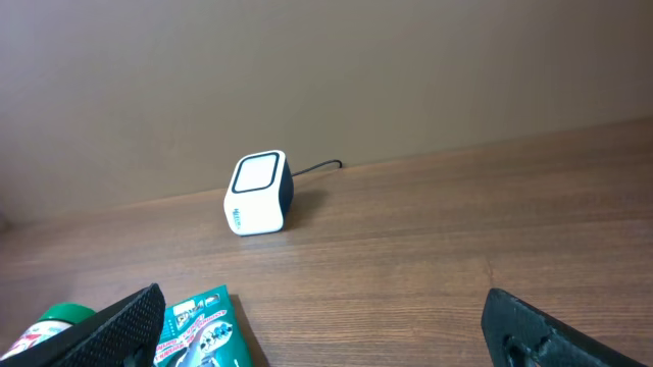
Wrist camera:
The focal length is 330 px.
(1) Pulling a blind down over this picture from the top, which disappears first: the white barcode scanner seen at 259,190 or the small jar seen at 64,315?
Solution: the white barcode scanner
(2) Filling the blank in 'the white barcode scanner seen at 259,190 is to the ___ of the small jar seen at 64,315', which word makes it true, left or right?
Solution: right
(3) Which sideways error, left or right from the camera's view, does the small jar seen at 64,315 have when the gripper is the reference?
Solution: left
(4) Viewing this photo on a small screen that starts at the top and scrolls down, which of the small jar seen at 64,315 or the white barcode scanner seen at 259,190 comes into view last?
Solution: the small jar
